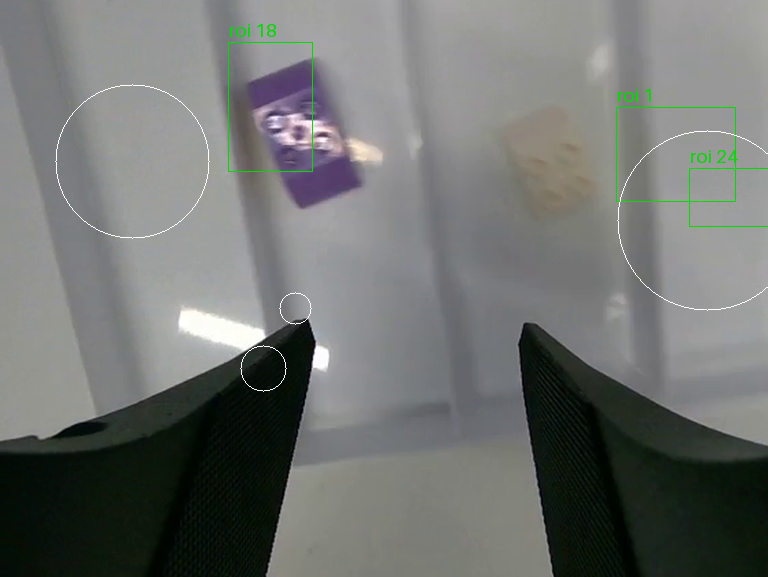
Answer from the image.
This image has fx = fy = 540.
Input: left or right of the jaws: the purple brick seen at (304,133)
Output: Relative to the end effector, the purple brick seen at (304,133) falls on the left.
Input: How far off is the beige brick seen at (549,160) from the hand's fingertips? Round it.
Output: From the end effector fingertips to the beige brick seen at (549,160) it is 5 inches.
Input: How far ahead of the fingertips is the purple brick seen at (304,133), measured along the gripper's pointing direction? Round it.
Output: To be level with the purple brick seen at (304,133), the gripper must still advance 5 inches.
